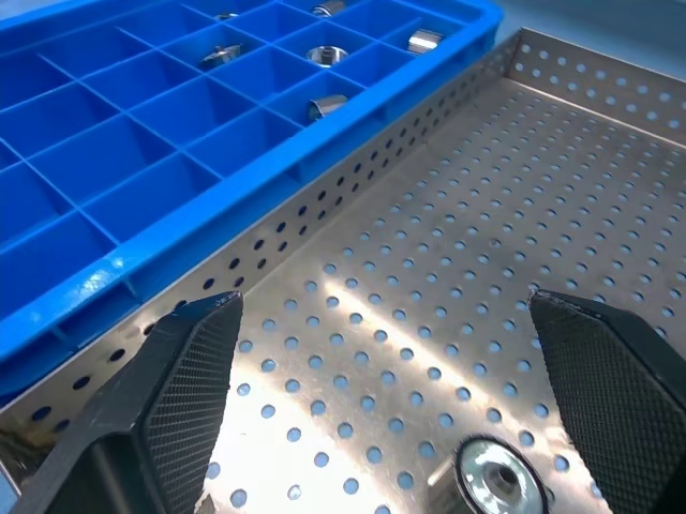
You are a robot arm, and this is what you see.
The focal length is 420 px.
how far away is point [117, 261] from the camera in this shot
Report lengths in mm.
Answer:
Roughly 159 millimeters.
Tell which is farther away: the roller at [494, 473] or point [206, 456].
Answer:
The roller at [494, 473].
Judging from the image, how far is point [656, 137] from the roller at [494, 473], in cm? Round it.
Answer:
Roughly 32 centimeters.
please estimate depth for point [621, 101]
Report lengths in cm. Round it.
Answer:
Roughly 33 centimeters.
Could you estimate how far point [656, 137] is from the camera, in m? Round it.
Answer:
Roughly 0.33 meters.
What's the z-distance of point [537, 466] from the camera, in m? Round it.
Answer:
Roughly 0.18 meters.
